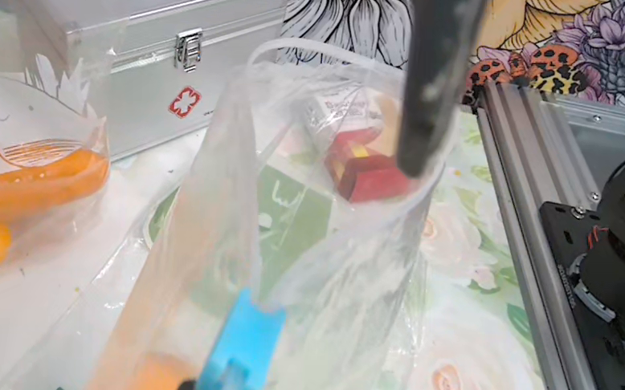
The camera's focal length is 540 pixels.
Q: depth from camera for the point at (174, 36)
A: 492 mm
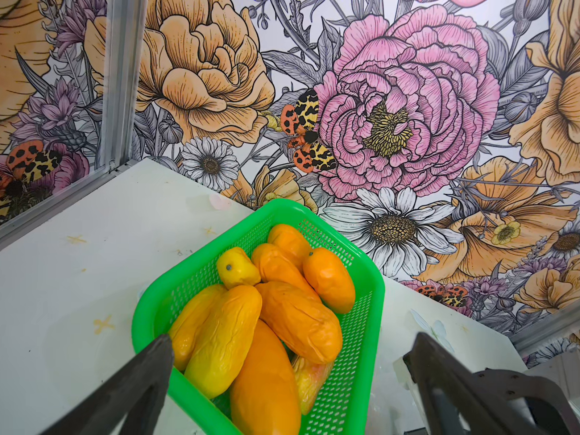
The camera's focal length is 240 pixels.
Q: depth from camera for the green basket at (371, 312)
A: 394 mm
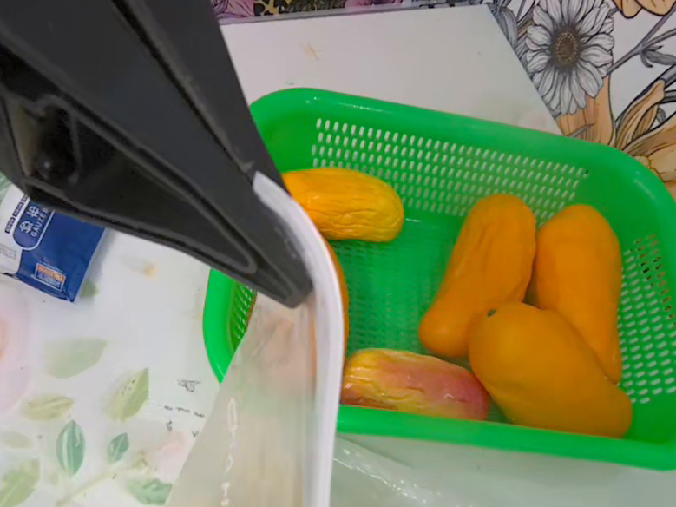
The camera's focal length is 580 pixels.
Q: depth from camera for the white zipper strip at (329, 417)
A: 116 mm
